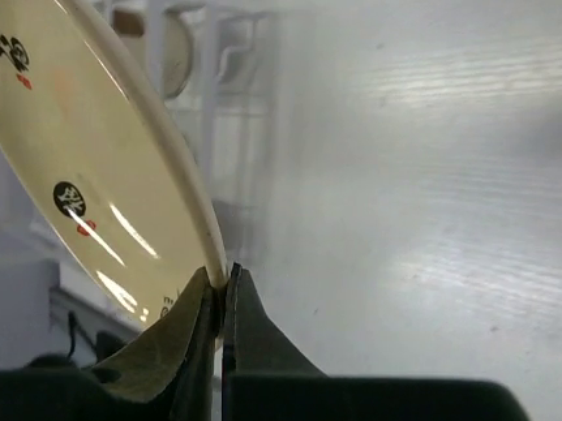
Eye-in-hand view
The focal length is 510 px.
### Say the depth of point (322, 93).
That's 40.8 cm.

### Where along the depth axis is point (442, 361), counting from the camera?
It's roughly 35.6 cm from the lens.

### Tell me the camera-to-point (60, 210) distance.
Maybe 21.9 cm.

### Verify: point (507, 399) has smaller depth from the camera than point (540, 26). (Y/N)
Y

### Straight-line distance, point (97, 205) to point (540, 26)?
The distance is about 25.9 cm.

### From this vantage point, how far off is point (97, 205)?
The camera is 20.7 cm from point (97, 205).

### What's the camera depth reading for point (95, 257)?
The depth is 21.7 cm.

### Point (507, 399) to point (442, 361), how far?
34.7 cm or so.

